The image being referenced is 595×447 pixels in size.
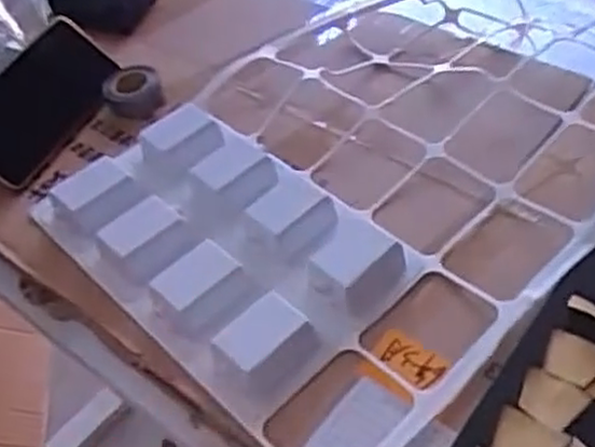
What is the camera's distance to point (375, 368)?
0.490m

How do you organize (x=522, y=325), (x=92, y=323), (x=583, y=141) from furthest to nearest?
1. (x=583, y=141)
2. (x=92, y=323)
3. (x=522, y=325)

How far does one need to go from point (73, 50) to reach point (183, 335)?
1.037ft

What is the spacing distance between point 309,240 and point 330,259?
0.028m

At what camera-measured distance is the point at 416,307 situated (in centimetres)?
51.5

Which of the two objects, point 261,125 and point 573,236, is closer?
point 573,236

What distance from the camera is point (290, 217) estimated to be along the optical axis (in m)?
0.552

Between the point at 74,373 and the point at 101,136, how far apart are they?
57.5 centimetres

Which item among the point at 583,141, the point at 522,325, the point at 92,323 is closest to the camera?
the point at 522,325

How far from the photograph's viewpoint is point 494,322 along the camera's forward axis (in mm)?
487

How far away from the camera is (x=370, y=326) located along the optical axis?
508 mm

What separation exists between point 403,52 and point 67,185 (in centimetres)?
30.8

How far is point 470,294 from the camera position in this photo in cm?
50.7

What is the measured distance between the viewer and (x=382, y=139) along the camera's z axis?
611mm

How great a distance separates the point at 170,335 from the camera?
52.0 cm

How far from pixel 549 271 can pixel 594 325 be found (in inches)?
1.96

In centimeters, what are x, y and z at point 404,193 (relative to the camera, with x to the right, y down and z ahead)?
(8.3, -2.3, 59.0)

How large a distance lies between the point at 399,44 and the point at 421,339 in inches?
12.26

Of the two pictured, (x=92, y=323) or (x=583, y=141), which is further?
(x=583, y=141)

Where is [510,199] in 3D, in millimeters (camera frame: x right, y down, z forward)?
(155, -17, 549)

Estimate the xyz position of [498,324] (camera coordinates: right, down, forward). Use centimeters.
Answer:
(12.8, 6.5, 48.5)

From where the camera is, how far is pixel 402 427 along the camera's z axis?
457mm

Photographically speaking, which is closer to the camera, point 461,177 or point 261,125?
point 461,177
